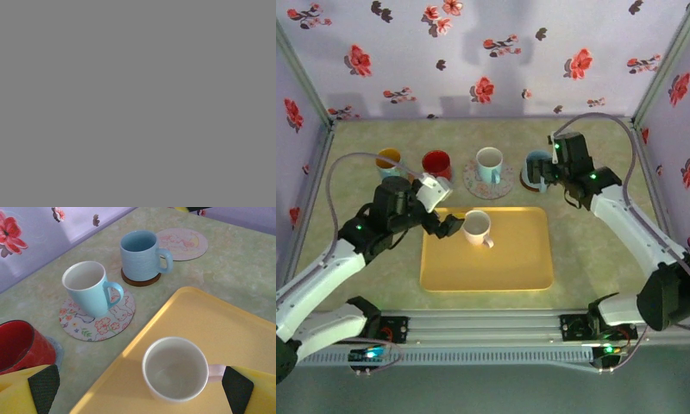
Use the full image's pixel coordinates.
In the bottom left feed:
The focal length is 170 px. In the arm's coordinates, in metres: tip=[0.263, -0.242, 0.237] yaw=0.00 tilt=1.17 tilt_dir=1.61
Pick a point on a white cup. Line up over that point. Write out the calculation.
White cup: at (174, 368)
Spot straight below the gripper: (151, 412)
Error right in the image ≈ 0.042 m
Error up in the image ≈ 0.066 m
Image right, in the arm's axes = (cos(yaw), sin(yaw)) = (cos(0.00), sin(0.00)) = (1.000, 0.000)
Image up, in the arm's axes = (-sin(yaw), cos(yaw)) = (0.000, 1.000)
Move = error right · image right + error up · image up = 0.042 · (1.000, 0.000) + 0.066 · (0.000, 1.000) = (0.042, 0.066) m
Target = tip + move = (0.263, -0.242) + (0.042, 0.066) = (0.305, -0.176) m
Distance to move = √(0.042² + 0.066²) = 0.078 m
Lined up before moving (within 0.02 m)? 0.078 ≥ 0.02, so no
